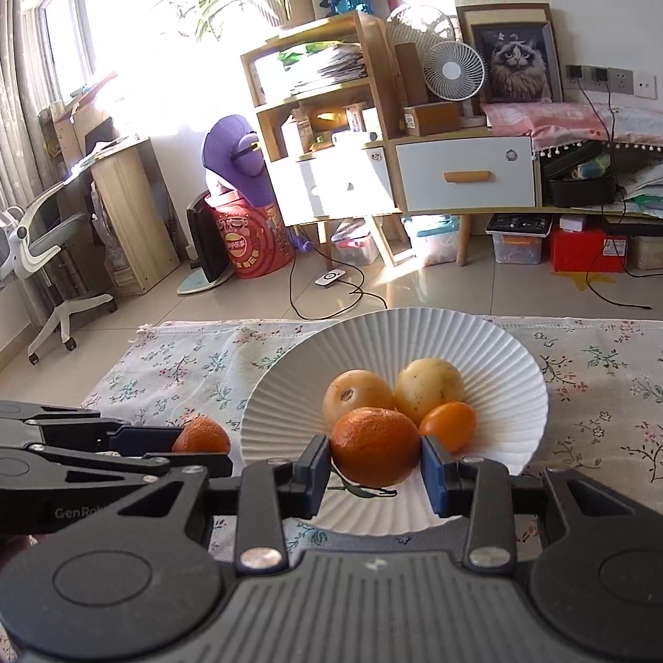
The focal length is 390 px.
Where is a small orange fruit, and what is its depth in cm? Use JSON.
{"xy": [376, 449], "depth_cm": 13.7}
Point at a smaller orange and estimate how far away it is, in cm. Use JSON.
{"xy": [451, 423], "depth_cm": 22.8}
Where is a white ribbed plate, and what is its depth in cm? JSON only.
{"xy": [503, 380], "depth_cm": 26.2}
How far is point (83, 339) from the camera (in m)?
1.402
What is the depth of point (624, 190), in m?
0.811
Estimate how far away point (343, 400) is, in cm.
25.9
